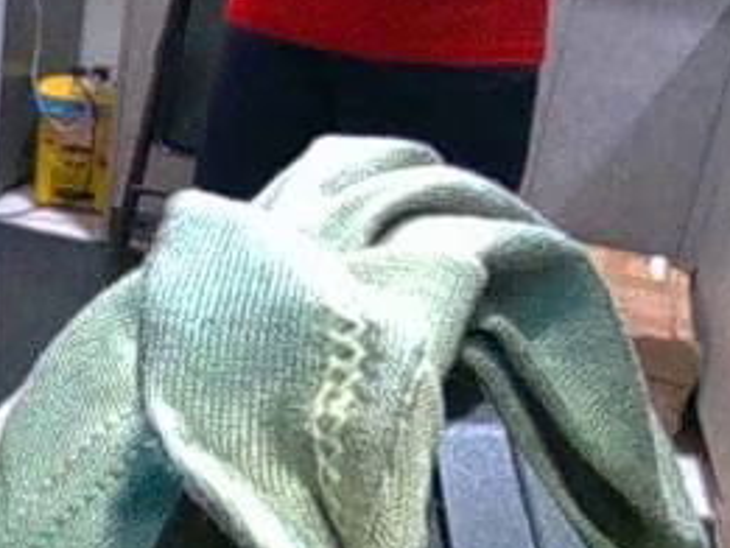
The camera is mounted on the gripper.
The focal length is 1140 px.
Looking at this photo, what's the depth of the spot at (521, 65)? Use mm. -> It's roughly 1183 mm from the lens.
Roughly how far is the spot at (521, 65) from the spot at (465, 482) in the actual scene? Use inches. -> I get 44.6 in.
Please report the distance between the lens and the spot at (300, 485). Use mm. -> Roughly 73 mm from the viewpoint.
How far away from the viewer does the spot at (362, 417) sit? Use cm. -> The spot at (362, 417) sits about 7.3 cm away.
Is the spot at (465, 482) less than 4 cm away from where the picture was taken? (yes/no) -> no
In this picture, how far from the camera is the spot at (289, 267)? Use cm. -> About 7.9 cm.
